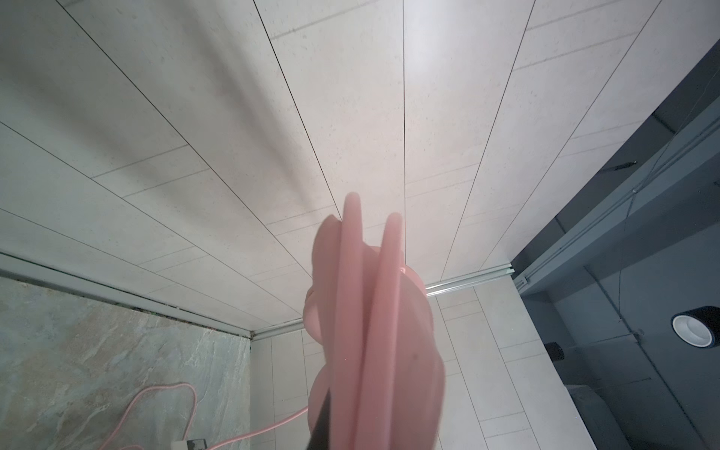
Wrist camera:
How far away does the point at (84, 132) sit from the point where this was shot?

approx. 25.8 cm

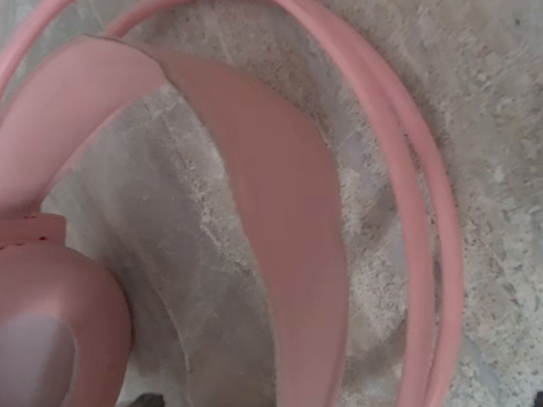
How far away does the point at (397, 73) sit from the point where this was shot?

approx. 13.0 cm

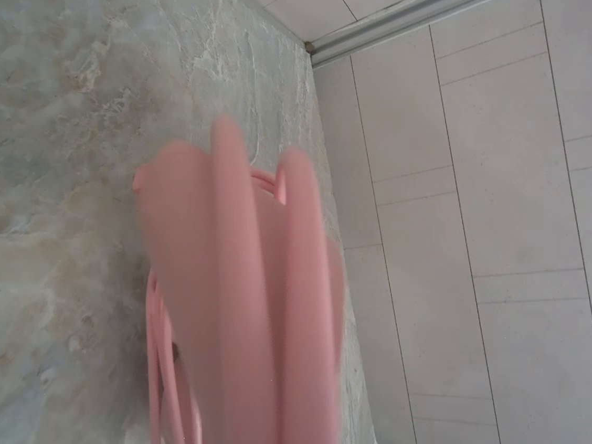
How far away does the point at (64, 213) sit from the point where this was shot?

approx. 17.3 cm

